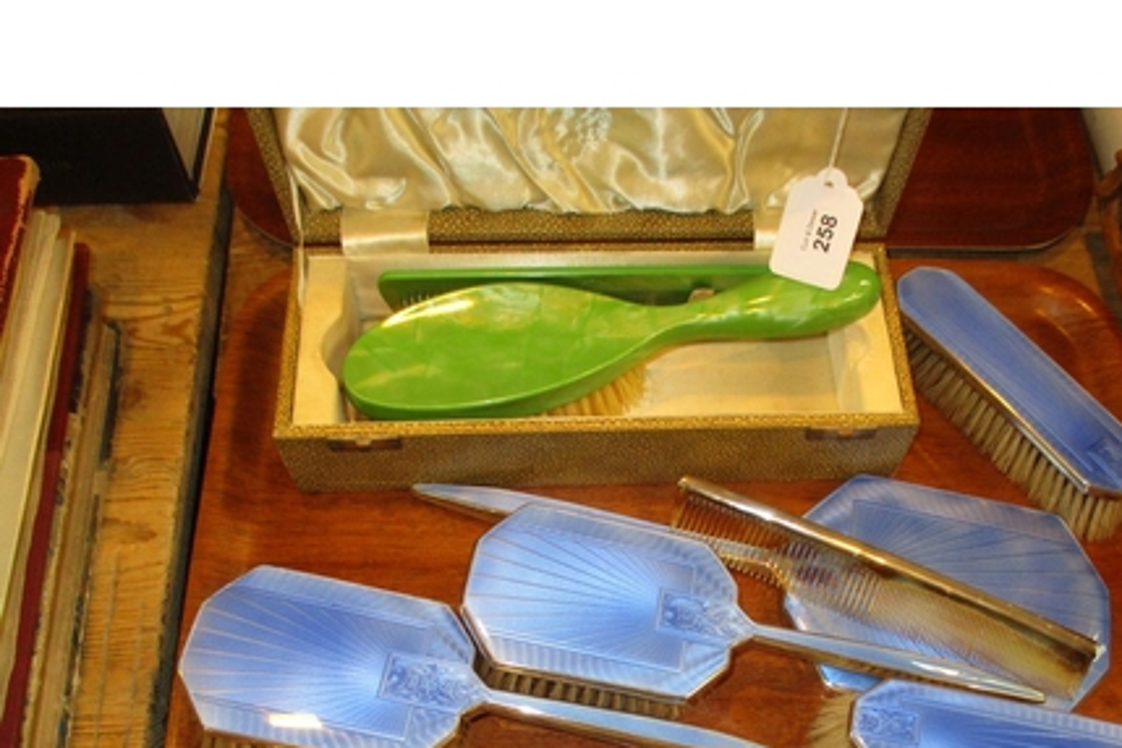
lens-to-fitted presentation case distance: 0.69 metres
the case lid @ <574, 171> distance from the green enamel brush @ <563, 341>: 0.08 metres
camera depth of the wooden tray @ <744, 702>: 0.65 metres
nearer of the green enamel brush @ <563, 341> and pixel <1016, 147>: the green enamel brush @ <563, 341>
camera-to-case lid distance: 0.69 metres
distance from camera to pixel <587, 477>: 0.69 metres
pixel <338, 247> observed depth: 0.69 metres
